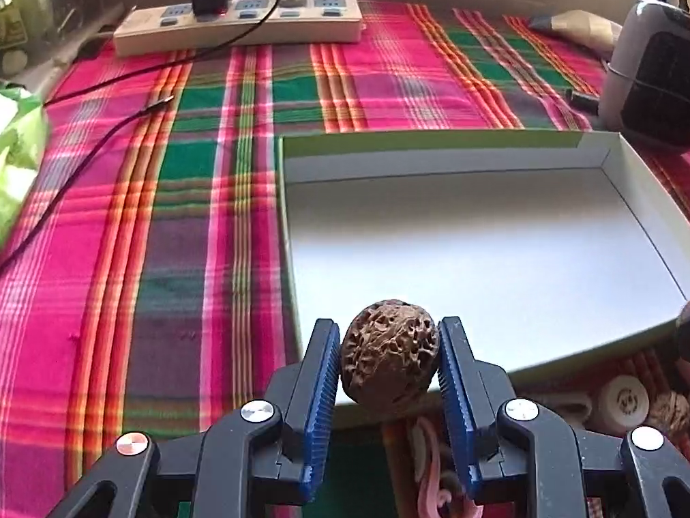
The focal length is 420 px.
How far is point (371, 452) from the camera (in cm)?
15.2
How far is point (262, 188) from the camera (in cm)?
23.9
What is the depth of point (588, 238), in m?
0.25
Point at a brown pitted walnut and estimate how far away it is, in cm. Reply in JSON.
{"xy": [391, 345], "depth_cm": 10.4}
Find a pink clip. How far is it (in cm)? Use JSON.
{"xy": [437, 497], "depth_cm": 12.9}
